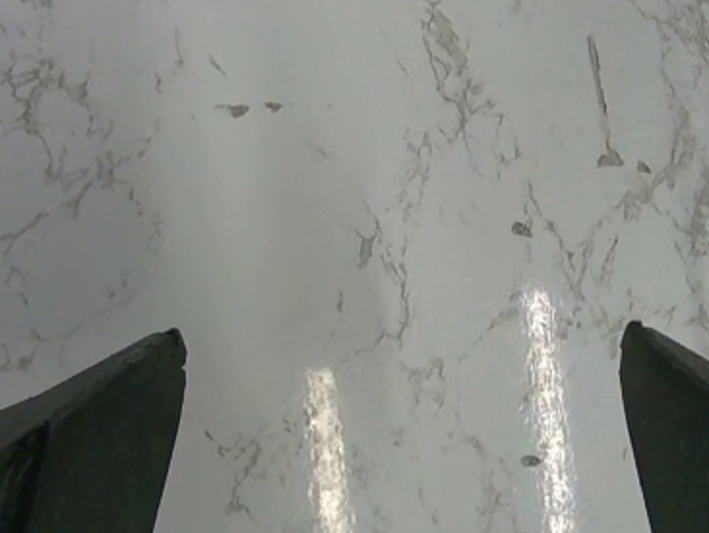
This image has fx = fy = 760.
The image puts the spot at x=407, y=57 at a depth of 11.7 in.
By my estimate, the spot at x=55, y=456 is 3.9 in from the camera.
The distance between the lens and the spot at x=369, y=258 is 11.1 in.
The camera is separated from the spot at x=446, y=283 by 11.6 in.
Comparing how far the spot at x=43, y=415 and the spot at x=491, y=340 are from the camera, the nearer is the spot at x=43, y=415.
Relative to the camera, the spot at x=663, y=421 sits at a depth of 4.8 in.
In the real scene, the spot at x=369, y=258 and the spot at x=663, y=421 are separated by 6.7 in, point to point.
